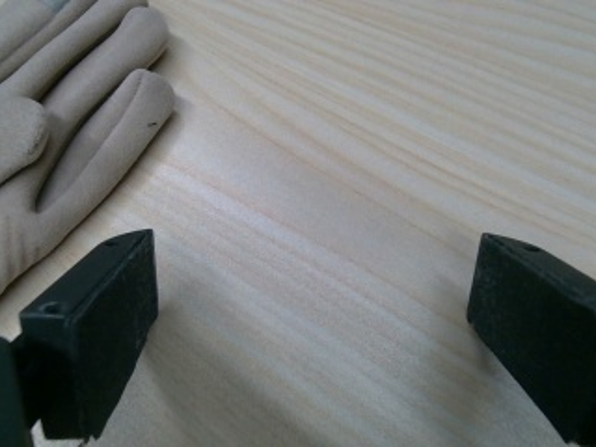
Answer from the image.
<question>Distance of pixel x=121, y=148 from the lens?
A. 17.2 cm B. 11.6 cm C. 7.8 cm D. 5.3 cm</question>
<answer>B</answer>
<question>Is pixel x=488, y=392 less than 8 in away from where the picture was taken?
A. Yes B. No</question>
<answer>A</answer>
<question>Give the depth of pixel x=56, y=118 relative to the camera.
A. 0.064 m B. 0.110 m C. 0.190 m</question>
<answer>B</answer>
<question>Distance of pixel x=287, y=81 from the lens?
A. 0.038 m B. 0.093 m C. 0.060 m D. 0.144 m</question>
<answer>D</answer>
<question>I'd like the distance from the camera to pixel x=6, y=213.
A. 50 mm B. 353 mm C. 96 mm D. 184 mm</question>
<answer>C</answer>
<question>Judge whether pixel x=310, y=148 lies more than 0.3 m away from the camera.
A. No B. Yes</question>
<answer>A</answer>
